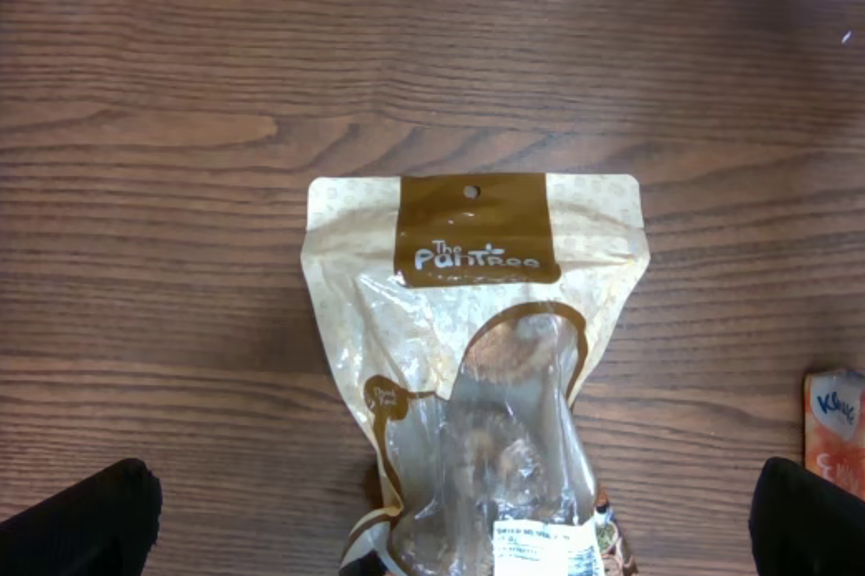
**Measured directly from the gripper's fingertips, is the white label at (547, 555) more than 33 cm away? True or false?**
False.

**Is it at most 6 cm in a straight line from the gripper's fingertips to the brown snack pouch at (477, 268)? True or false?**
False.

